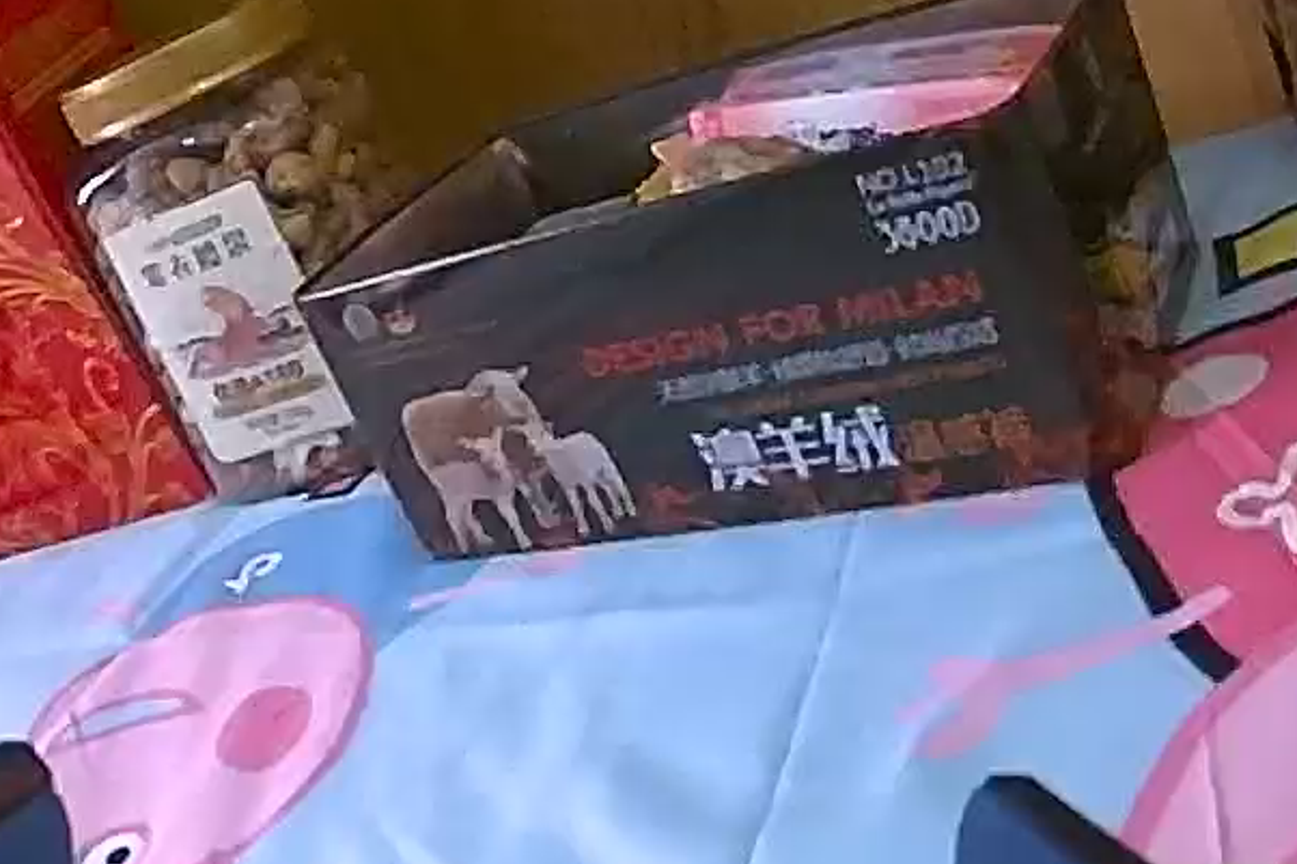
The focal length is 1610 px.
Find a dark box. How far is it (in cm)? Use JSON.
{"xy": [914, 313], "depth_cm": 33.2}
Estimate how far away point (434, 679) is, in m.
0.39
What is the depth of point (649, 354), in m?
0.37
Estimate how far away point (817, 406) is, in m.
0.36
